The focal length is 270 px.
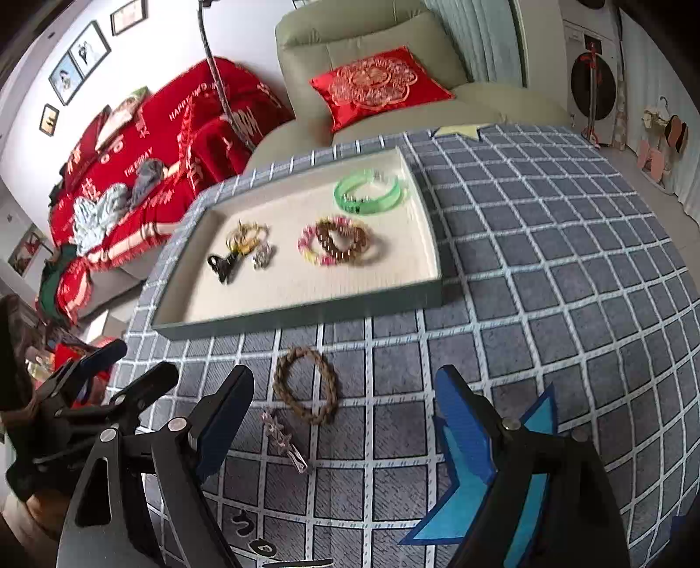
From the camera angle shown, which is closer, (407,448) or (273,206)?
(407,448)

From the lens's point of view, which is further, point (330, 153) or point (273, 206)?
point (330, 153)

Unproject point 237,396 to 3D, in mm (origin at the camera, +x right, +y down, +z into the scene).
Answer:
(-40, 38, 92)

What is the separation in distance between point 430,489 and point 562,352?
129 millimetres

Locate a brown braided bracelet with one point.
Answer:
[330, 387]

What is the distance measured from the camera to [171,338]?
0.847 ft

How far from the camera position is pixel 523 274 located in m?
0.183

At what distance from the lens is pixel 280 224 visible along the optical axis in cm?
31.0

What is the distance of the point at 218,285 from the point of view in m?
0.286

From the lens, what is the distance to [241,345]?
231 mm

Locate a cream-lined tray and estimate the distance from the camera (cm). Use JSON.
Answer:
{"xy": [306, 313], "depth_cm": 19.9}

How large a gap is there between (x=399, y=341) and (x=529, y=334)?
9.7cm

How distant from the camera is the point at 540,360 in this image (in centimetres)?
14.4

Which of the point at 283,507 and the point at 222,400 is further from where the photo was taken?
the point at 283,507

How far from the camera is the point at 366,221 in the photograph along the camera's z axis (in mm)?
267

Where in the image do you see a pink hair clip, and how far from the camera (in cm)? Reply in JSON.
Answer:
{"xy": [285, 441], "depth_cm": 16.4}

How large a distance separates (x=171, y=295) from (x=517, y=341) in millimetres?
350

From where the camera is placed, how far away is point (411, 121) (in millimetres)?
585

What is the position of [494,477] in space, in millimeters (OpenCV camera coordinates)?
(42, 49, 53)

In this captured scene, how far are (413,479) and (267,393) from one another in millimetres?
126
